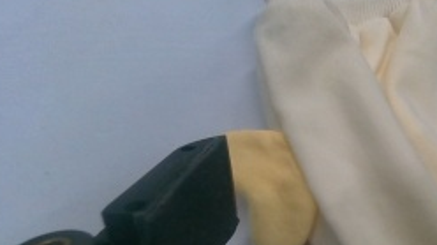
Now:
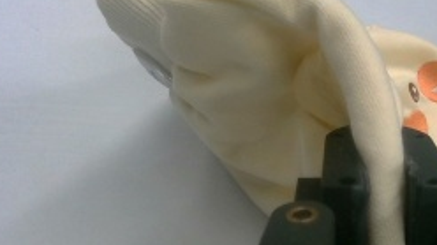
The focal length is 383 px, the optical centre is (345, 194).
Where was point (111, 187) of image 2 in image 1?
[223, 112]
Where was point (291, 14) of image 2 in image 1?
out of view
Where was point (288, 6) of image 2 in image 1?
out of view
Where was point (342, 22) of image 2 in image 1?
out of view
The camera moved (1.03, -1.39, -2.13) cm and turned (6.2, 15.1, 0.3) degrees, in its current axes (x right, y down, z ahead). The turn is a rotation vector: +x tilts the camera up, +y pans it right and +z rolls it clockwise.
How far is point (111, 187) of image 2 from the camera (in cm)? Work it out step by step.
Same point in image 1: (223, 112)
Lens distortion: small
Without the rotation = (223, 112) rotated by (-6.2, -15.1, -0.3) degrees = (102, 148)
Parallax in y = 148 - 187 = -39 px
Pixels from centre = 148 - 194 = -46 px
Depth = (focal length × move down - pixels from centre × move ahead) / parallax = (383 × (-1.39) - (-46) × (-2.13)) / (-39) = (-532.37 - 97.98) / (-39) = -630.35 / (-39) = 16.2 cm
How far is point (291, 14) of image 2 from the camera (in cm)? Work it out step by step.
Same point in image 1: out of view, so can't triangulate
Depth ≈ 10.3 cm
